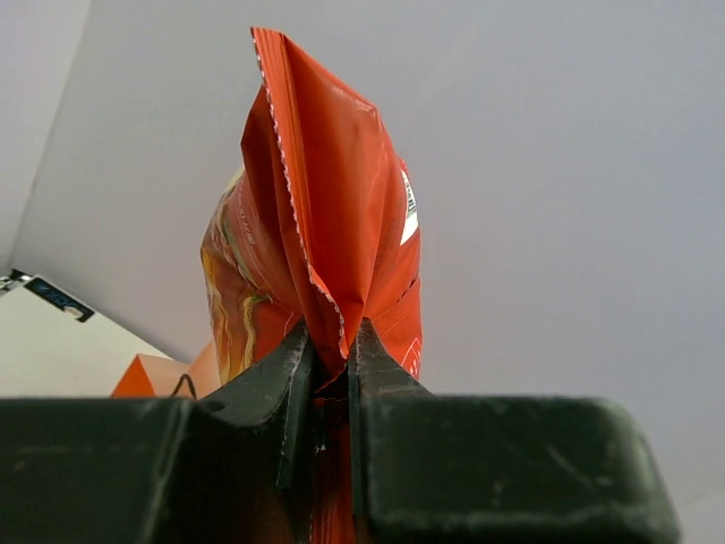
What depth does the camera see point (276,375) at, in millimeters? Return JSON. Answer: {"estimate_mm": 92}
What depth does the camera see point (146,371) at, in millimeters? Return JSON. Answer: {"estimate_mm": 459}
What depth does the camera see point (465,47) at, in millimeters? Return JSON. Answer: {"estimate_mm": 529}
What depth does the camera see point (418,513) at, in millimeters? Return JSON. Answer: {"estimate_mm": 29}
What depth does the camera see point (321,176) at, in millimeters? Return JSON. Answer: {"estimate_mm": 112}
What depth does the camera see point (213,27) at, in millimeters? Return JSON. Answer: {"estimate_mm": 542}
